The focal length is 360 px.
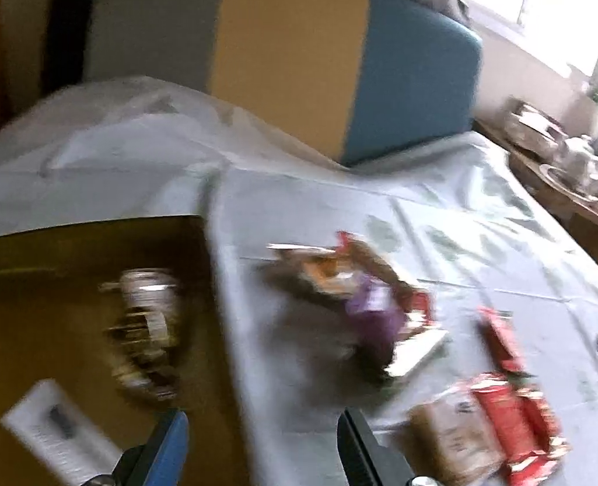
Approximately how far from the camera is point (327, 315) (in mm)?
299

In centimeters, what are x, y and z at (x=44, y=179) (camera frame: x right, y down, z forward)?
(-32.4, -10.1, 38.3)

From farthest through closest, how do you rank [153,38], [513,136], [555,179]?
[513,136]
[555,179]
[153,38]

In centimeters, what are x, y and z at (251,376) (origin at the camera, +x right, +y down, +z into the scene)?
(-3.2, 9.1, 23.4)

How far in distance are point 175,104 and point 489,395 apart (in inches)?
30.81

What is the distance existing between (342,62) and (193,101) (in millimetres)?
395

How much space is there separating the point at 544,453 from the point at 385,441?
0.167m

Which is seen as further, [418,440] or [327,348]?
[327,348]

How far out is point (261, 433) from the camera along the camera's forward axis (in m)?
0.202

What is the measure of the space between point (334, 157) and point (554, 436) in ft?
2.851

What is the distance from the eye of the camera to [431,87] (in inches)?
36.16

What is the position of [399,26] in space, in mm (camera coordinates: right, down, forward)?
(285, -609, 837)

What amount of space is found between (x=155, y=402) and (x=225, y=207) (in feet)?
0.764

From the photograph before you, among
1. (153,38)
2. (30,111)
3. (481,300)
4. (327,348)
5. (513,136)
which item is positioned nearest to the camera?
(327,348)

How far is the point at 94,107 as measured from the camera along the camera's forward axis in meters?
0.654

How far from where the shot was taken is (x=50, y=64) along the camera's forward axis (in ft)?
2.713

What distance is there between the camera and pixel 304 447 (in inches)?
7.93

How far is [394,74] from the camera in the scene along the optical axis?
35.29 inches

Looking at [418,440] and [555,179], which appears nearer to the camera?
[418,440]

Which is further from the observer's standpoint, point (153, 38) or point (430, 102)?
point (430, 102)

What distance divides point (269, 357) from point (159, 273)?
0.103 metres

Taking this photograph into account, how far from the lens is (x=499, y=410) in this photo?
244 millimetres

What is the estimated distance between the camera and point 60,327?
0.744 feet
